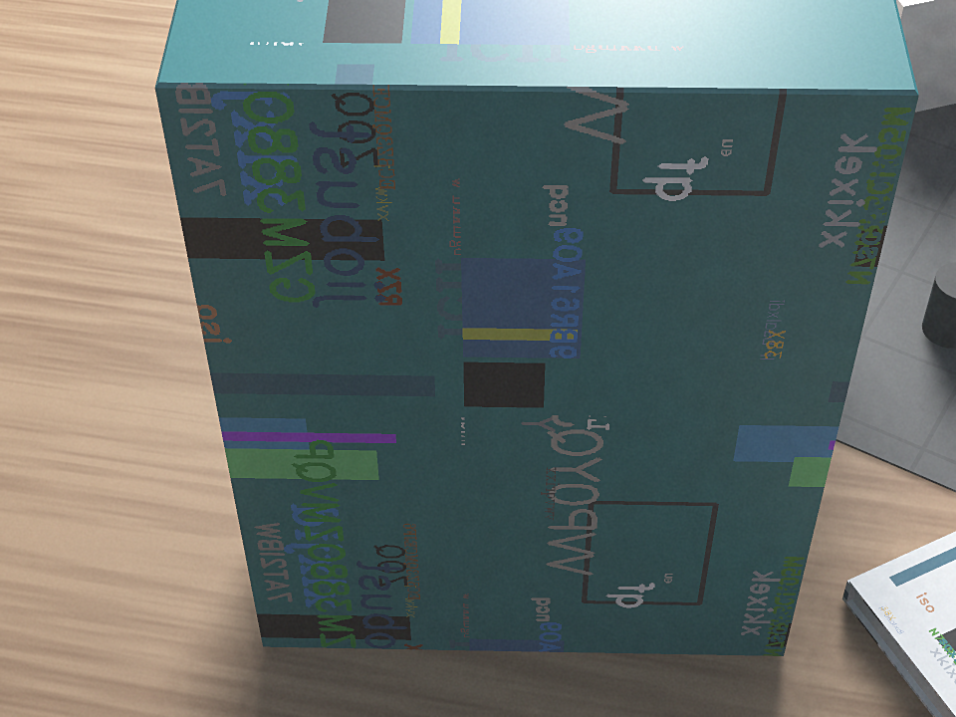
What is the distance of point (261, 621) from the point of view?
48.1 centimetres

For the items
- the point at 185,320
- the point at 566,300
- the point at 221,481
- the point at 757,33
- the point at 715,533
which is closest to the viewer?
the point at 757,33

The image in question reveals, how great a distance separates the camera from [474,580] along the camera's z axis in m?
0.463

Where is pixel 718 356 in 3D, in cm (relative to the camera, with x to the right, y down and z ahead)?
(5.7, -0.1, 39.1)

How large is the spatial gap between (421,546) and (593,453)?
6.1 cm

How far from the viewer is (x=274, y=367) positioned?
0.398 meters

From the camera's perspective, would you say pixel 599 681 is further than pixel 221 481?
No

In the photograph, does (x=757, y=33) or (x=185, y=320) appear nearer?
(x=757, y=33)

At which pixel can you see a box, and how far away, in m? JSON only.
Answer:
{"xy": [532, 305], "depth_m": 0.380}

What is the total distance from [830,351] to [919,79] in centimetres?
28.8

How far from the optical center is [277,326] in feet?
1.271

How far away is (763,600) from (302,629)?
134 millimetres

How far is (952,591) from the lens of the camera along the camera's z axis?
1.607ft

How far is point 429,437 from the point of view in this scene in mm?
417

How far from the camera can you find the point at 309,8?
0.352 m

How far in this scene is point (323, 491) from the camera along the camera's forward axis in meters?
0.434

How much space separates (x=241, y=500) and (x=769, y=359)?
145 millimetres

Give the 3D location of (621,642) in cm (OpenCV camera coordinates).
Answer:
(4.2, 8.3, 48.5)
